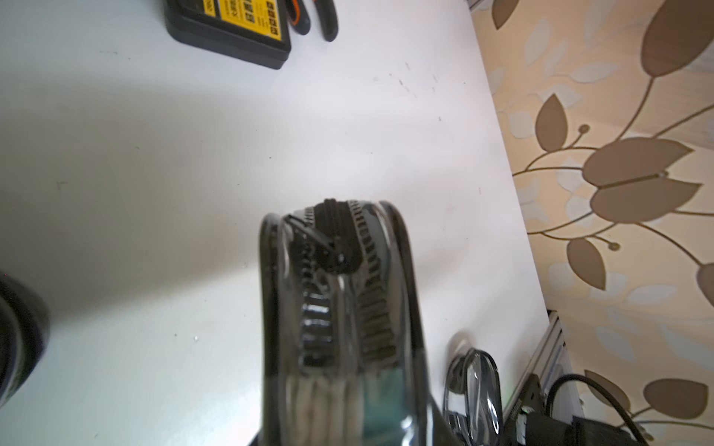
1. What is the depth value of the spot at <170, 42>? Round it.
roughly 18 cm
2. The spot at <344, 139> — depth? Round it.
roughly 27 cm
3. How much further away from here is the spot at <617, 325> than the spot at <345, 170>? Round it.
roughly 26 cm
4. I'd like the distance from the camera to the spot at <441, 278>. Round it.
roughly 34 cm
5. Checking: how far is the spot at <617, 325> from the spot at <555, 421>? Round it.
roughly 30 cm
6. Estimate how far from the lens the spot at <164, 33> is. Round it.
roughly 18 cm
